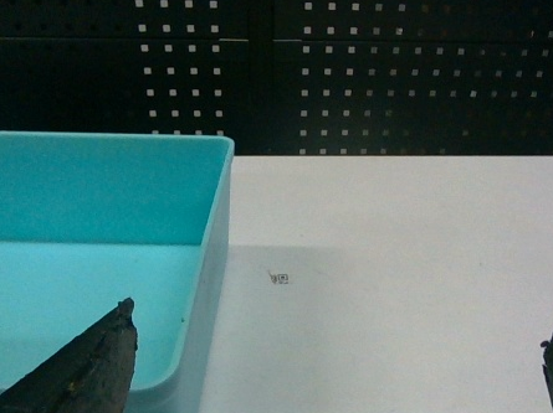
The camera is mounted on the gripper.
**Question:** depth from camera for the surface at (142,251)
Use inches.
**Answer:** 16.9 in

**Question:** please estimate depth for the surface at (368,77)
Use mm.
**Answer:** 803 mm

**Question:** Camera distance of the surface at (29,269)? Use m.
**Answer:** 0.410 m

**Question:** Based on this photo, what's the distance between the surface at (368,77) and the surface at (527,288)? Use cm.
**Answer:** 49.2 cm

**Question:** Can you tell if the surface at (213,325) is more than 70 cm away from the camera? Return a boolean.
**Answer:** false

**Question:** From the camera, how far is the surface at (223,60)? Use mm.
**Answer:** 801 mm

